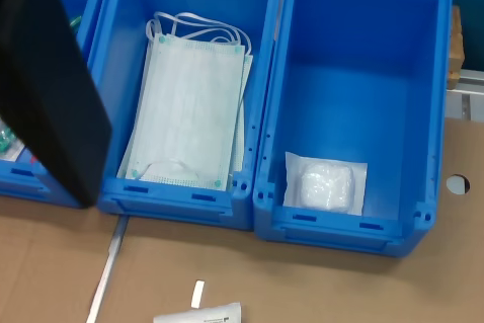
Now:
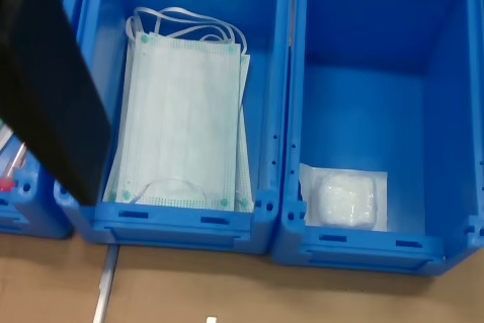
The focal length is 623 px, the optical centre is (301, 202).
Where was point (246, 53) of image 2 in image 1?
[250, 53]
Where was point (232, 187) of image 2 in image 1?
[226, 171]
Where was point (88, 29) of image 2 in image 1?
[104, 30]
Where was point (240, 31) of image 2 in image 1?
[246, 34]
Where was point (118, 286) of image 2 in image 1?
[125, 250]
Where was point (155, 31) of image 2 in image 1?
[172, 33]
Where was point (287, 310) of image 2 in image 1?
[265, 279]
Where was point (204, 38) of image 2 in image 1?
[214, 40]
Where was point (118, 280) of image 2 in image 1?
[125, 245]
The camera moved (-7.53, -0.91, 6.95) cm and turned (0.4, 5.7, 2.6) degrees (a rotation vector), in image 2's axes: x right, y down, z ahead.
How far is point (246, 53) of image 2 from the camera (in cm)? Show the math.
In image 1: (250, 53)
Lens distortion: small
Corrected for the turn = (250, 53) rotated by (-0.4, -5.7, -2.6) degrees = (180, 59)
Shift in x = 180 - 246 = -66 px
Pixels from centre = 180 - 301 = -121 px
Depth = (focal length * move right - pixels from centre * move ahead) / shift = (623 * (-7.53) - (-121) * 6.95) / (-66) = (-4691.19 - (-840.95)) / (-66) = -3850.24 / (-66) = 58.3 cm
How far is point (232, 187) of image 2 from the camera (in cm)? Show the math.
In image 1: (226, 171)
Lens distortion: small
Corrected for the turn = (226, 171) rotated by (-0.4, -5.7, -2.6) degrees = (161, 180)
Shift in x = 161 - 232 = -71 px
Pixels from centre = 161 - 301 = -140 px
Depth = (focal length * move right - pixels from centre * move ahead) / shift = (623 * (-7.53) - (-140) * 6.95) / (-71) = (-4691.19 - (-973)) / (-71) = -3718.19 / (-71) = 52.4 cm
